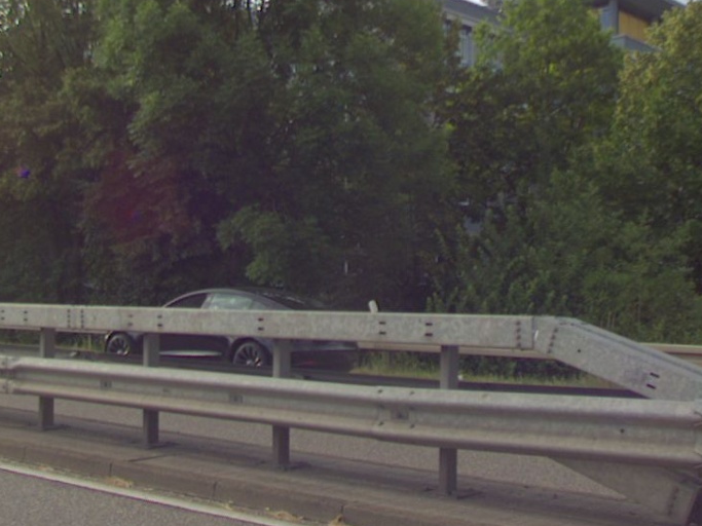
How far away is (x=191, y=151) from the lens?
21.9m

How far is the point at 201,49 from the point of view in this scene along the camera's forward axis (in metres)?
20.3

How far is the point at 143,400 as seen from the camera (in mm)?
7284

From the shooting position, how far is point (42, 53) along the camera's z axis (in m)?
28.4

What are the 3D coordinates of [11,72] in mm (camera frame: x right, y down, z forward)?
(-10108, -5512, 29608)

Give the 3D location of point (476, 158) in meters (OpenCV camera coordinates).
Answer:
(4.13, -3.39, 34.86)

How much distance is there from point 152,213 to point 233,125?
3.82 metres

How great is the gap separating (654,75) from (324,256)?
31.1 ft

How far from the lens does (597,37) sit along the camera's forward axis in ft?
110

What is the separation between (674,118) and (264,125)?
980 centimetres

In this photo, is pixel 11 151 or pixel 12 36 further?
pixel 12 36

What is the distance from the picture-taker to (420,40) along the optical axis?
24.3 metres

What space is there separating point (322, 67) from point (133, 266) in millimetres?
6703

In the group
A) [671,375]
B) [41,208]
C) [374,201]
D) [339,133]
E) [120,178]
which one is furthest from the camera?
[41,208]

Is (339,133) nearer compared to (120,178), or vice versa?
(339,133)

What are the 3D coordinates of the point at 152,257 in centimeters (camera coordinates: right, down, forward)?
(-473, -13, 2393)

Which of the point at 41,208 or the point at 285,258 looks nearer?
the point at 285,258

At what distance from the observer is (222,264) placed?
82.7ft

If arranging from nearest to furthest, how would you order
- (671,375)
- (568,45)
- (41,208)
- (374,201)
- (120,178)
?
(671,375)
(374,201)
(120,178)
(41,208)
(568,45)

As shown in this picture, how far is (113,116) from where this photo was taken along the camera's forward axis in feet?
77.0

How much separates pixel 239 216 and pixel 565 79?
15861 mm

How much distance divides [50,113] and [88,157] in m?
2.00

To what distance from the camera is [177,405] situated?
279 inches
